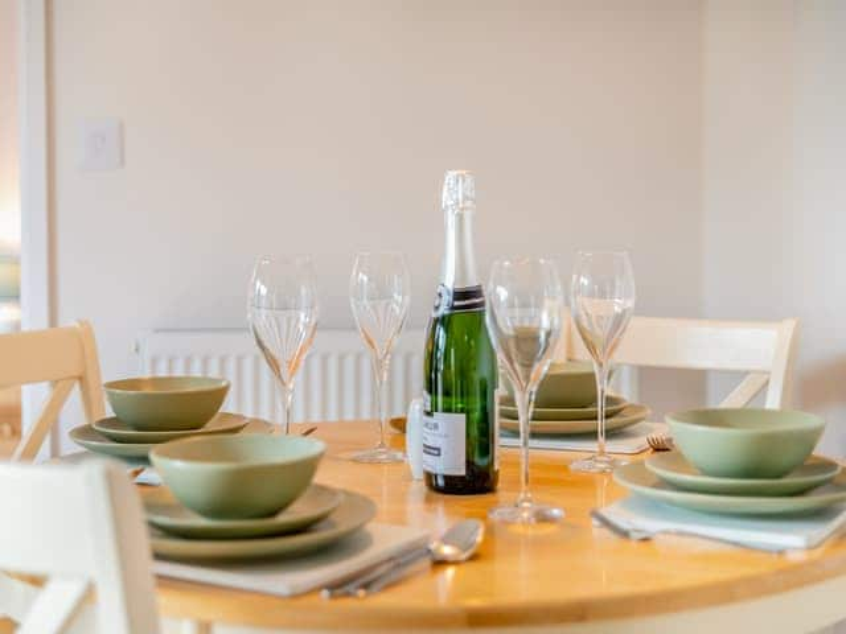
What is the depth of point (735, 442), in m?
1.018
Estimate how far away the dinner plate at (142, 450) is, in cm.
129.2
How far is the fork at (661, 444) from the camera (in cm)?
136.0
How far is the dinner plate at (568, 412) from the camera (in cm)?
149.0
